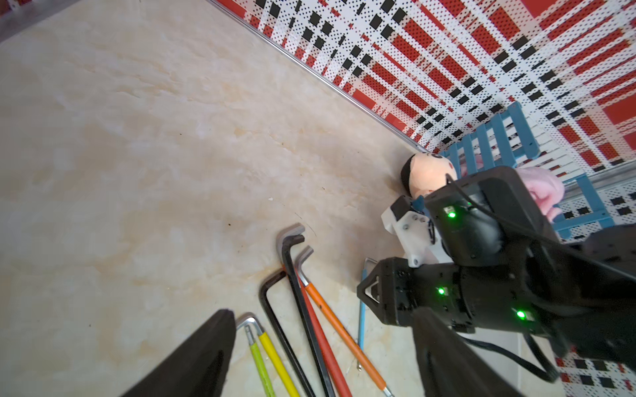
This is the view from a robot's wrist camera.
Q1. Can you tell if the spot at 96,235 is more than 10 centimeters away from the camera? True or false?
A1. True.

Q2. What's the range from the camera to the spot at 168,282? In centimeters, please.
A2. 23.1 centimeters.

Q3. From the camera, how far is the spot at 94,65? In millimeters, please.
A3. 281 millimeters.

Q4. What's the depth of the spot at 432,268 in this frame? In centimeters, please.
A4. 24.1 centimeters.

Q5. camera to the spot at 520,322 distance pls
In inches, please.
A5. 6.4 inches.

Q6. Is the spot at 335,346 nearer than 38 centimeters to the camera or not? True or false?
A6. True.

